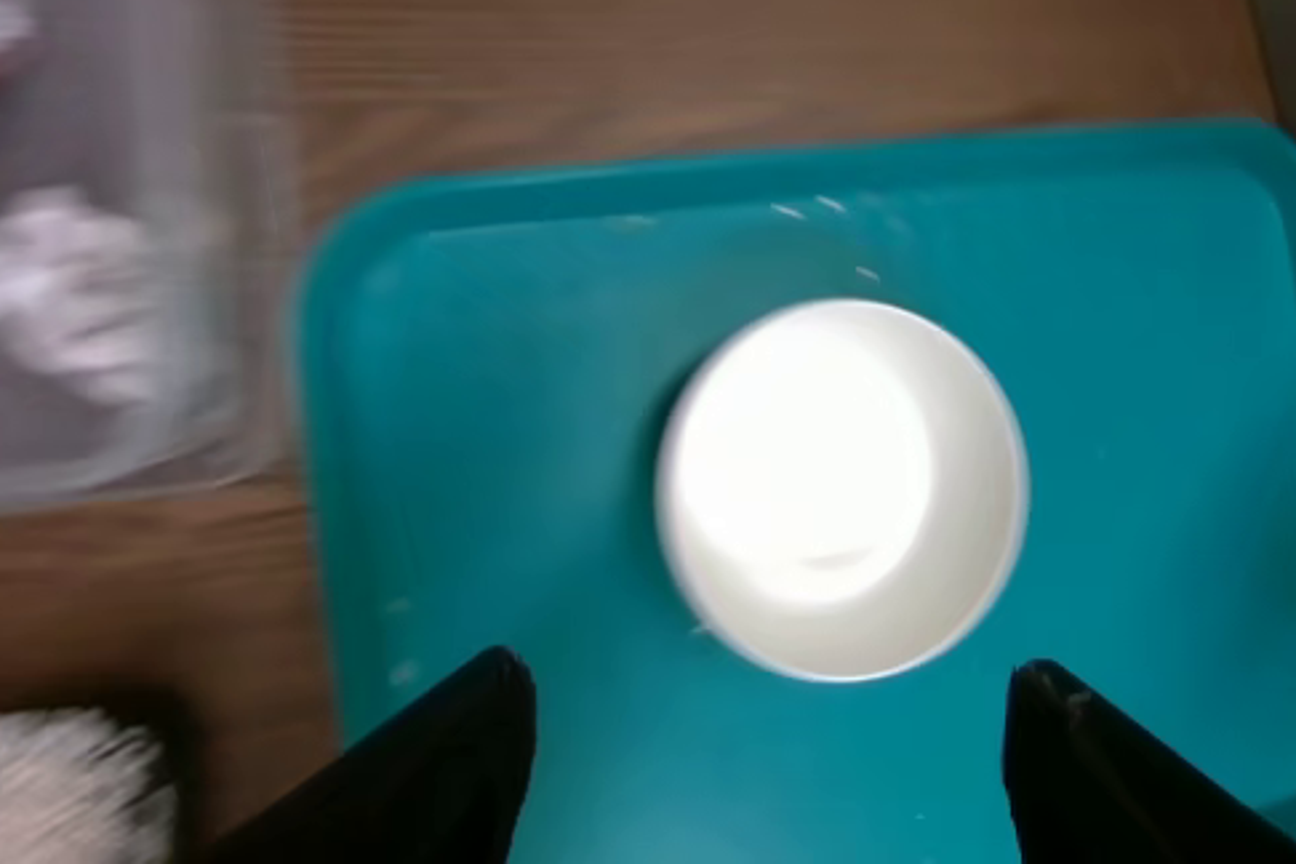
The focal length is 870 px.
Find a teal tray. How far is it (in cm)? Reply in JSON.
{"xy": [1124, 254], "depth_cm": 36.0}
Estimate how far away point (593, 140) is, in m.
0.309
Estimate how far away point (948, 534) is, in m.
0.314
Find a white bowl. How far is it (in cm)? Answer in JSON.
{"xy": [844, 486], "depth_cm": 31.6}
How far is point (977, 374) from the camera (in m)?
0.293
